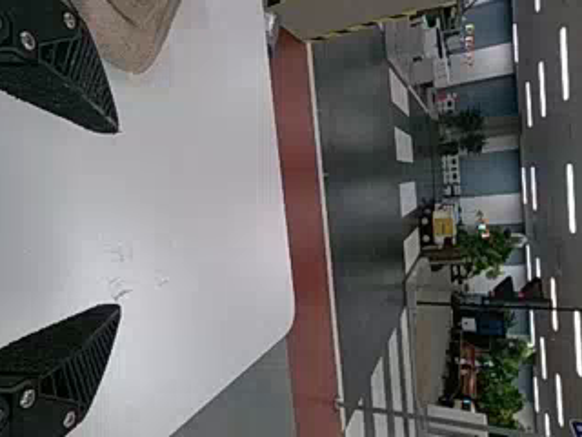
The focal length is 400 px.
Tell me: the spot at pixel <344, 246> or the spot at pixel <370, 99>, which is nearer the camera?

spot at pixel <344, 246>

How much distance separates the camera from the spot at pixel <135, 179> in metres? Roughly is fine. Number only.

0.3

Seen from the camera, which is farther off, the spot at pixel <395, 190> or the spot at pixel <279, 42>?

spot at pixel <395, 190>

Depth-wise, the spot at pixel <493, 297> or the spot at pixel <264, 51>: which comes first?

spot at pixel <264, 51>

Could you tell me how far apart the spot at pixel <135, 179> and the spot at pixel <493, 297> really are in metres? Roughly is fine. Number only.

6.5

